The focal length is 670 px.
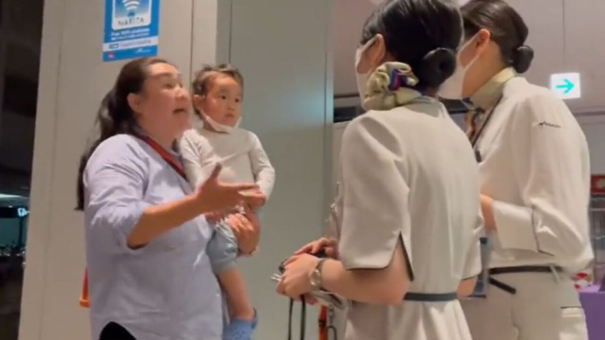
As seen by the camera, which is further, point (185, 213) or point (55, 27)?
point (55, 27)

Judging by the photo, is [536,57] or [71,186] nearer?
[71,186]

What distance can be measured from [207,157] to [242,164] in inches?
6.3

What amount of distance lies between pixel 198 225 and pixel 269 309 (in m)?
1.26

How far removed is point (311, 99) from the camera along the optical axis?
330 centimetres

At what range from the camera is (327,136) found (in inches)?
137

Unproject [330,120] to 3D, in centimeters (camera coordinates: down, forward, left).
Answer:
(-26, 351, -15)

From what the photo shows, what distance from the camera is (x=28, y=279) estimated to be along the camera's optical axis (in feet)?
9.47

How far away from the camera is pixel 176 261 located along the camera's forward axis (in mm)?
1653

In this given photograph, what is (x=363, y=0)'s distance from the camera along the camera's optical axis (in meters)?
5.39

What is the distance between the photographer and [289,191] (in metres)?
3.07

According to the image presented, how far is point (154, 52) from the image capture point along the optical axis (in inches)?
107

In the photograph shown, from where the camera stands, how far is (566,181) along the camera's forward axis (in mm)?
1538

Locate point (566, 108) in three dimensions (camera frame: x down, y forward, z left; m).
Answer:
(-0.15, 1.64, -0.65)

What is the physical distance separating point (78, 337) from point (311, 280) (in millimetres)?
1840

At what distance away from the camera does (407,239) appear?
1104mm

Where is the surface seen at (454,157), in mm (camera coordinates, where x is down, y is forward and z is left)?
(-22, 1215, -276)

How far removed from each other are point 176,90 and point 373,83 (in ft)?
2.64

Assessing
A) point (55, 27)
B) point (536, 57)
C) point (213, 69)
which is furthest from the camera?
point (536, 57)

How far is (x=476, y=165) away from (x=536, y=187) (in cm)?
33

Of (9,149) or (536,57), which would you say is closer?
(9,149)

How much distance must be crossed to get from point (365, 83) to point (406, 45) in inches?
5.3

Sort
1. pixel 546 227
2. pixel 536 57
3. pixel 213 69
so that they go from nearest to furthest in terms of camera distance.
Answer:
pixel 546 227 < pixel 213 69 < pixel 536 57
